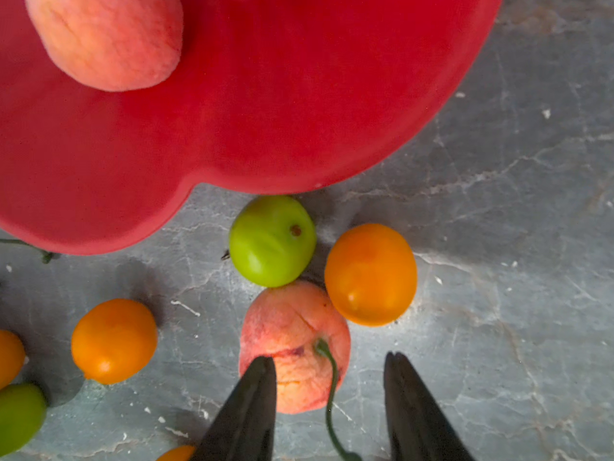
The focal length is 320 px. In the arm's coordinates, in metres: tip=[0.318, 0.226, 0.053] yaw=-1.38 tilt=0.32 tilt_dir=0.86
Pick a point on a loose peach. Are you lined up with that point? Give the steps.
Loose peach: at (292, 334)
Going straight down, the gripper lands at: (336, 324)
Offset right in the picture ~ -0.013 m
Offset up in the picture ~ 0.000 m
Picture right, in the arm's axes = (cos(yaw), sin(yaw)) = (cos(-1.38), sin(-1.38)) = (0.190, -0.982)
Picture up, in the arm's axes = (-sin(yaw), cos(yaw)) = (0.982, 0.190)
Move = offset right * picture right + offset up * picture up = -0.013 * (0.190, -0.982) + 0.000 * (0.982, 0.190) = (-0.002, 0.013) m
New position = tip + move = (0.318, 0.226) + (-0.002, 0.013) = (0.316, 0.239) m
Length of the move = sqrt((-0.002)**2 + 0.013**2) = 0.013 m
Lined up (within 0.02 m)? 0.013 < 0.02, so yes
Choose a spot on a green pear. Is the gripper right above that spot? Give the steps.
Green pear: at (273, 242)
Going straight down, the gripper lands at: (336, 324)
Offset right in the picture ~ -0.021 m
Offset up in the picture ~ 0.028 m
Picture right, in the arm's axes = (cos(yaw), sin(yaw)) = (cos(-1.38), sin(-1.38)) = (0.190, -0.982)
Picture up, in the arm's axes = (-sin(yaw), cos(yaw)) = (0.982, 0.190)
Move = offset right * picture right + offset up * picture up = -0.021 * (0.190, -0.982) + 0.028 * (0.982, 0.190) = (0.024, 0.026) m
New position = tip + move = (0.318, 0.226) + (0.024, 0.026) = (0.342, 0.252) m
Length of the move = sqrt(0.024**2 + 0.026**2) = 0.035 m
Lined up (within 0.02 m)? 0.035 >= 0.02, so no
